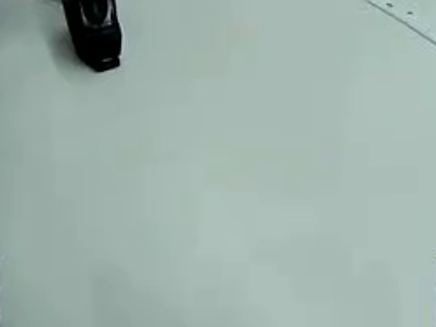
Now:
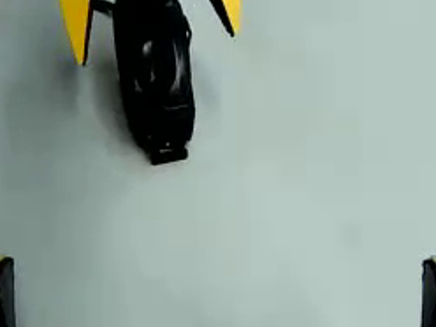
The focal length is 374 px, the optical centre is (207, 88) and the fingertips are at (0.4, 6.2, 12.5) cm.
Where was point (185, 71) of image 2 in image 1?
[113, 9]
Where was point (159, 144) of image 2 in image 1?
[101, 58]
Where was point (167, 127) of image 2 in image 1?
[105, 45]
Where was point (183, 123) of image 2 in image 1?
[115, 42]
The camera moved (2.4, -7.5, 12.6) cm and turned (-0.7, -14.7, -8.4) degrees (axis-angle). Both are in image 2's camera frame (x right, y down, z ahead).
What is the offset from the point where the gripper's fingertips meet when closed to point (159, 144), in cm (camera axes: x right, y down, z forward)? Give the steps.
Same point in image 1: (101, 58)
Lens distortion: small
With the camera's turn undone = (101, 58) rotated by (0.7, 14.7, 8.4) degrees = (205, 47)
Parallax in y = 47 - 144 = -97 px
Pixels from centre = 47 - 88 = -41 px
Depth = (focal length × move down - pixels from centre × move ahead) / parallax = (374 × (-7.5) - (-41) × 12.6) / (-97) = (-2805 - (-516.6)) / (-97) = -2288.4 / (-97) = 23.6 cm
Right of the camera = (x - centre x) × depth / focal length = (159 - 207) × 23.6 / 374 = -3.0 cm
Down from the camera = (y - centre y) × depth / focal length = (144 - 88) × 23.6 / 374 = 3.5 cm
Offset = (right, down, depth) - fingertips = (-3.0, 3.5, 23.6) - (0.4, 6.2, 12.5) = (-3.4, -2.7, 11.1) cm
Between the fingers? no
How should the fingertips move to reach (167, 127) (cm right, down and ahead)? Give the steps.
Same point in image 1: (105, 45)
Lens distortion: small
With the camera's turn undone = (105, 45) rotated by (0.7, 14.7, 8.4) degrees = (210, 35)
Parallax in y = 35 - 127 = -92 px
Pixels from centre = 35 - 88 = -53 px
Depth = (focal length × move down - pixels from centre × move ahead) / parallax = (374 × (-7.5) - (-53) × 12.6) / (-92) = (-2805 - (-667.8)) / (-92) = -2137.2 / (-92) = 23.2 cm
Right of the camera = (x - centre x) × depth / focal length = (167 - 207) × 23.2 / 374 = -2.5 cm
Down from the camera = (y - centre y) × depth / focal length = (127 - 88) × 23.2 / 374 = 2.4 cm
Offset = (right, down, depth) - fingertips = (-2.5, 2.4, 23.2) - (0.4, 6.2, 12.5) = (-2.9, -3.8, 10.7) cm
Between the fingers? no
